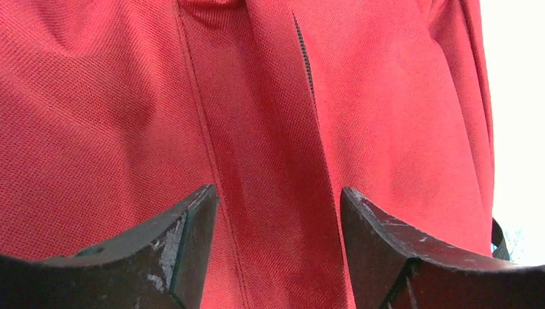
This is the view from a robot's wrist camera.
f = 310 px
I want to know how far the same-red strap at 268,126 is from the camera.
15.9 cm
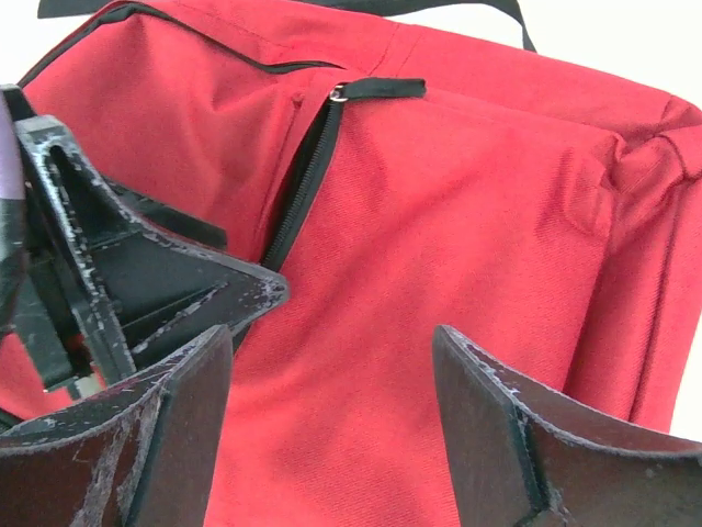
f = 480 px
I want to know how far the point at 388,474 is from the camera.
21.1 cm
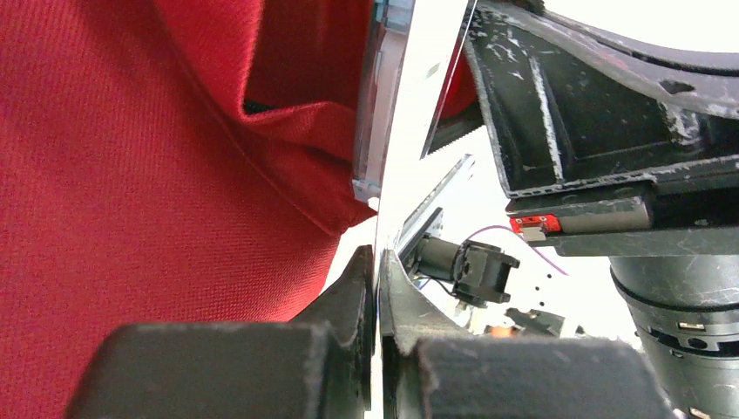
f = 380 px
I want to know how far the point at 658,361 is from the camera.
16.5 cm
